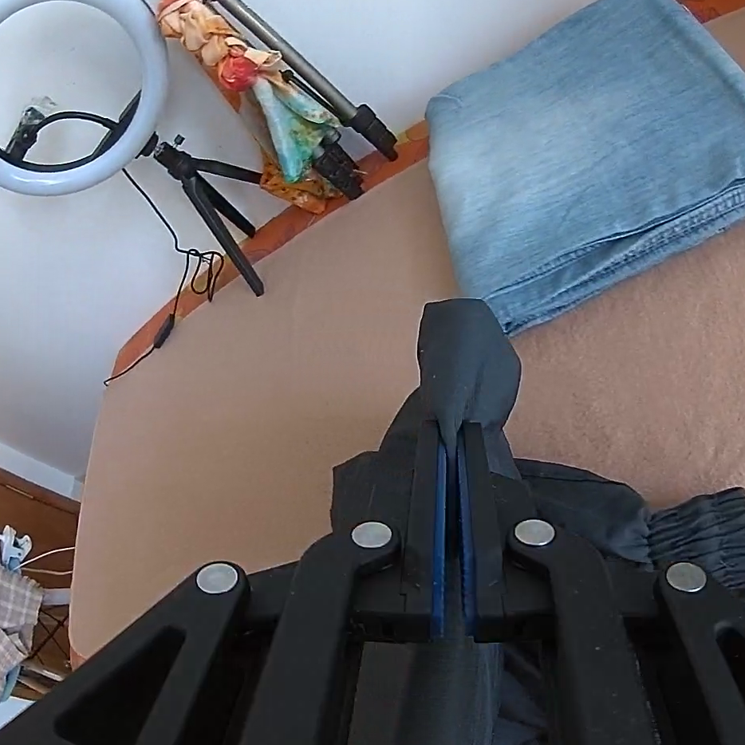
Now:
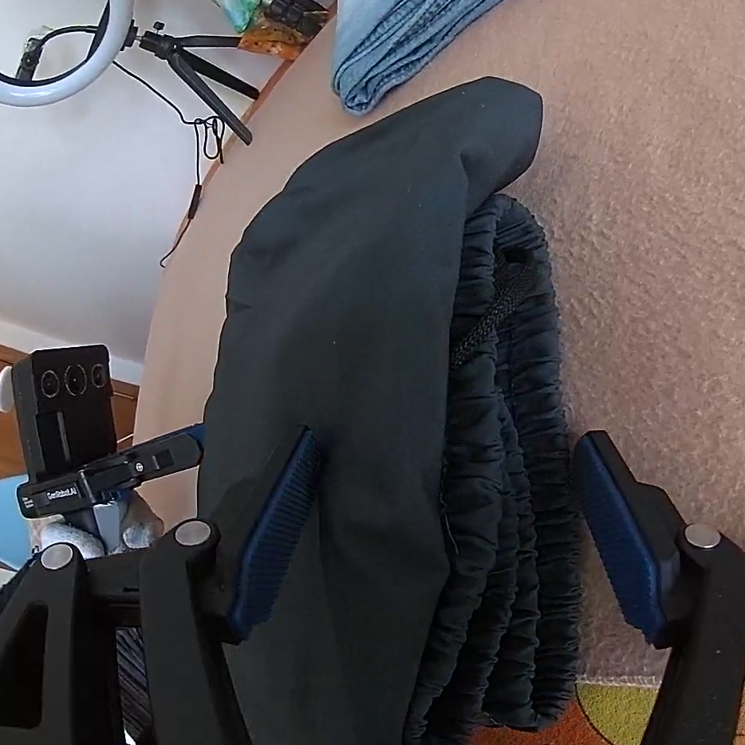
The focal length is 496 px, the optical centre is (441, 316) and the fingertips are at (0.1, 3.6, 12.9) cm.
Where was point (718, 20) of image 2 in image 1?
out of view
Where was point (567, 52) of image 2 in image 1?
[730, 350]
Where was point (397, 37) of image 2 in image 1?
[557, 286]
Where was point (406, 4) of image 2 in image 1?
[569, 254]
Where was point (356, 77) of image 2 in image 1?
[507, 310]
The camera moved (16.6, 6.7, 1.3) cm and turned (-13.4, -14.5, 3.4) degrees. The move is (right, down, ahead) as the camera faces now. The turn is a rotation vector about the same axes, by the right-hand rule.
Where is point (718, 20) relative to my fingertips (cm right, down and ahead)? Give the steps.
Match in image 1: out of view, so can't triangulate
Estimated depth ≈ 13.0 cm
Right of the camera ≈ 9.7 cm
Down from the camera ≈ -10.4 cm
Offset = (right, down, depth) - fingertips = (9.7, -10.4, 13.0) - (0.1, 3.6, 12.9) = (9.6, -14.0, 0.1) cm
Would the fingertips close on that exact spot? no
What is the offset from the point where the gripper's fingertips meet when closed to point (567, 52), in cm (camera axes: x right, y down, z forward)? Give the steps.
Match in image 1: (730, 350)
Lens distortion: too large to triangulate
Estimated depth ≈ 18.2 cm
Right of the camera ≈ 5.3 cm
Down from the camera ≈ -11.1 cm
Offset = (right, down, depth) - fingertips = (5.3, -11.1, 18.2) - (0.1, 3.6, 12.9) = (5.2, -14.7, 5.3) cm
Would the fingertips close on that exact spot? no
